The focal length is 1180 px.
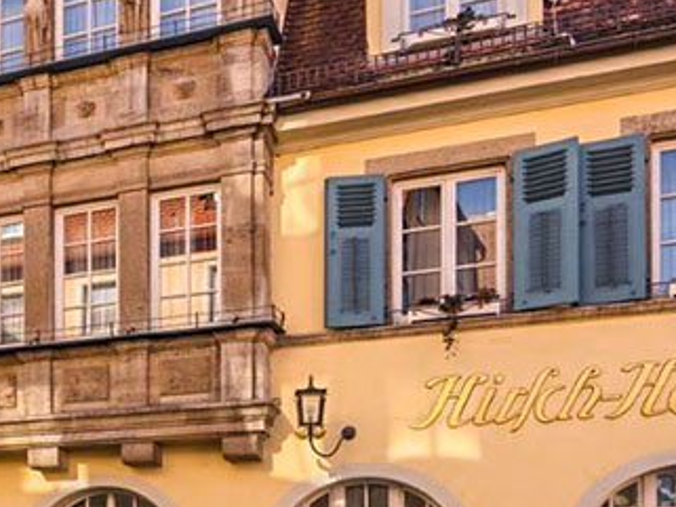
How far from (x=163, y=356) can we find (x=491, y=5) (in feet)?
17.7

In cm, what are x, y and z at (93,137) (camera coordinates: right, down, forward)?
(-291, -138, 1384)

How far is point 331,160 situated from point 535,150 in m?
2.27

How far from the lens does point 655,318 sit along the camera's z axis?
12.1 metres

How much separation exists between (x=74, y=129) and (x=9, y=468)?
4.19 m

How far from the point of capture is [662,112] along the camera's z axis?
40.1 feet

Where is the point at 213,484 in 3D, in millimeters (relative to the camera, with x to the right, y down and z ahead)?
(-1407, 2583, 13420)

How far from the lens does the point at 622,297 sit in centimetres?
1220

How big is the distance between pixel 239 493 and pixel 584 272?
4454 millimetres

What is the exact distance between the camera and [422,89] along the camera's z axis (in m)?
12.8

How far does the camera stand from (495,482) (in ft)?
41.2

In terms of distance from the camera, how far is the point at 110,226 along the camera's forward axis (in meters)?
13.9

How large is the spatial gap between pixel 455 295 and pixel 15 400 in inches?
211

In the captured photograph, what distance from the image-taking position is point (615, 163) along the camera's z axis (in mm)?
12269

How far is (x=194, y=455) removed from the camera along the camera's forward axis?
44.3ft

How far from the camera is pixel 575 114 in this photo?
12514 mm

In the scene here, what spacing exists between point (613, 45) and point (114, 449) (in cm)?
707

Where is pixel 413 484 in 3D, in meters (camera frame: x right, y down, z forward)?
(0.76, 2.41, 12.81)
